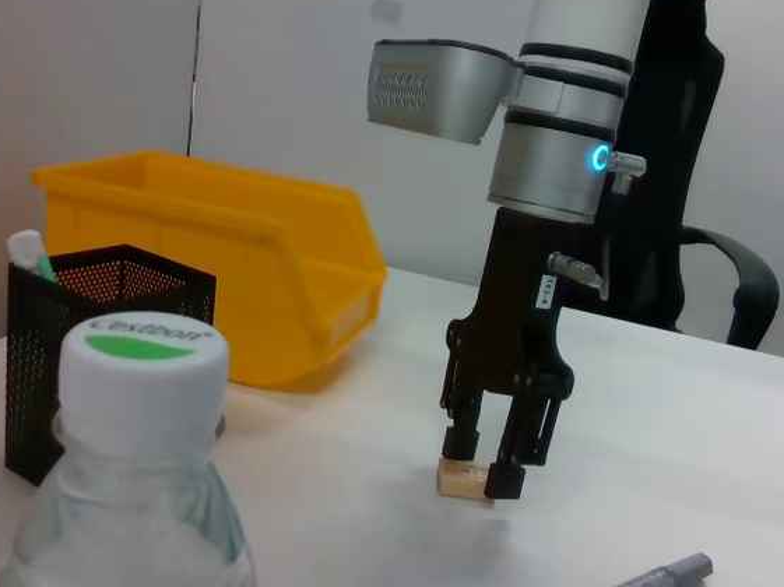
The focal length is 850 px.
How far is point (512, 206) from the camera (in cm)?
38.7
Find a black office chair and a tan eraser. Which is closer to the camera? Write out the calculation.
Black office chair: pixel (756, 283), depth ≈ 135.0 cm
Tan eraser: pixel (464, 480), depth ≈ 46.3 cm
Depths: 46.3 < 135.0
Answer: tan eraser
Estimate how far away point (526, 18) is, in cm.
82.4
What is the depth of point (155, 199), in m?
0.54
